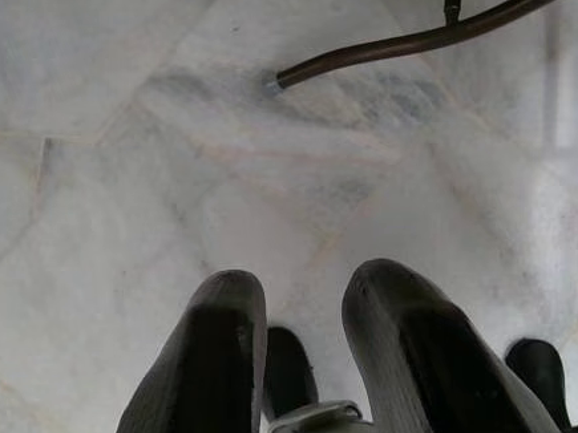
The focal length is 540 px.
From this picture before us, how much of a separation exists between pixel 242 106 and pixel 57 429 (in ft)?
1.550

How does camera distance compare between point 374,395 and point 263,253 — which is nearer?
point 374,395

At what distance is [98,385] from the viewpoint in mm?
648

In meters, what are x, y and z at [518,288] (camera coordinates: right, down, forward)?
(0.295, 0.094, 0.696)

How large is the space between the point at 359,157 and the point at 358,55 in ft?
0.448

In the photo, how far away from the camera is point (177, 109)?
707mm

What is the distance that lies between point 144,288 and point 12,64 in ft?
1.145

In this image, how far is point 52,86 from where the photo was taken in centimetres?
70.4

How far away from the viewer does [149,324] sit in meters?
0.663

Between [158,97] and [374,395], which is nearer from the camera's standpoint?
[374,395]

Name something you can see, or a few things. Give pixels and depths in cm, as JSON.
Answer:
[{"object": "white floor tiles", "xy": [36, 198], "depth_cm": 68.0}]

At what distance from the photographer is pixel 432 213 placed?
70.4 centimetres

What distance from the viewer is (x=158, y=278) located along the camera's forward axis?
672 millimetres

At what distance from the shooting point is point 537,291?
69.7cm

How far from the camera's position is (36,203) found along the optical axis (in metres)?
0.679

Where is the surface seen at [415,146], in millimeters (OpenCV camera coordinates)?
(164, -91, 715)

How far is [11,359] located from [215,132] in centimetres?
38.9
